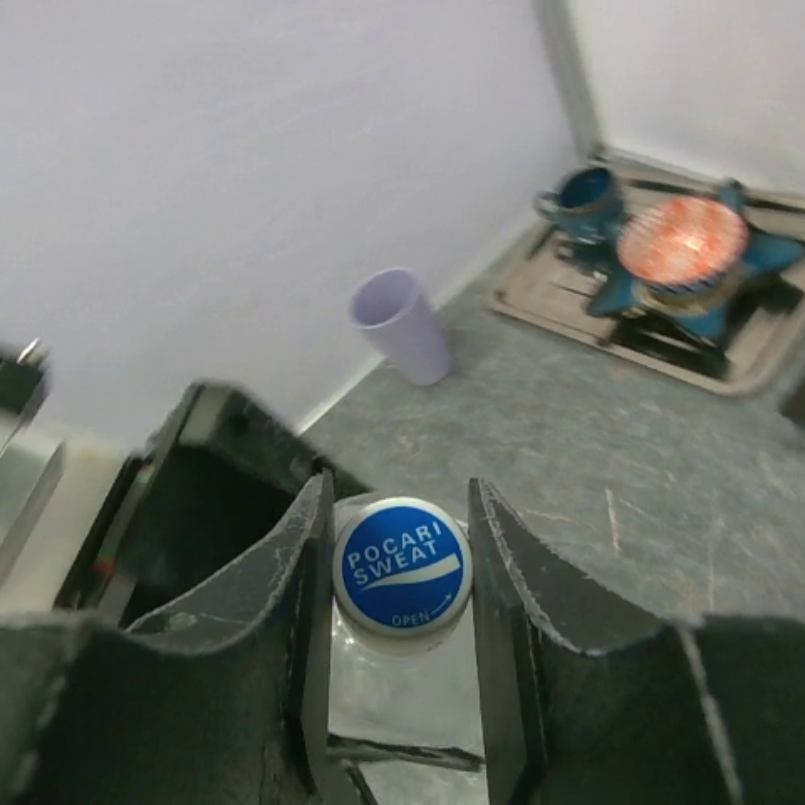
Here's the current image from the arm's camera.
Which item is narrower across in real life, the lilac cup or the round blue-and-white plastic cap at [403, 554]?
The round blue-and-white plastic cap
Depth relative to the camera, the round blue-and-white plastic cap at [403, 554] vs the lilac cup: closer or farther?
Closer
If the round blue-and-white plastic cap at [403, 554] is your reference, is the lilac cup up or down in this image?
Up
